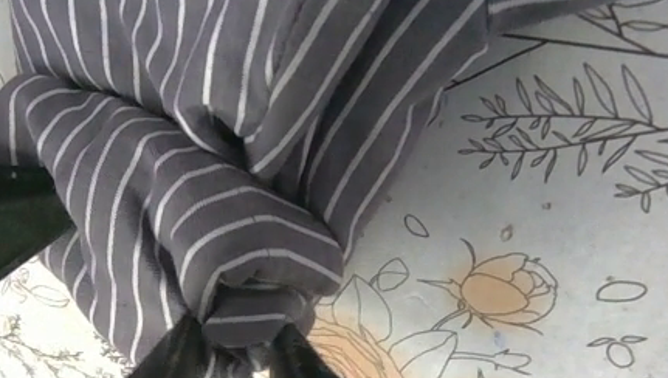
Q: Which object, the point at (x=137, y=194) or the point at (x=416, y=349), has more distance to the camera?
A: The point at (x=416, y=349)
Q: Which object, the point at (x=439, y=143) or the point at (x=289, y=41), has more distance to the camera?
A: The point at (x=439, y=143)
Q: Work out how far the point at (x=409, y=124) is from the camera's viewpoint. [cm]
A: 13 cm
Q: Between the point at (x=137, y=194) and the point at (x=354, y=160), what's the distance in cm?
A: 4 cm
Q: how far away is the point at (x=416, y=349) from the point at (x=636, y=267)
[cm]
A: 5 cm
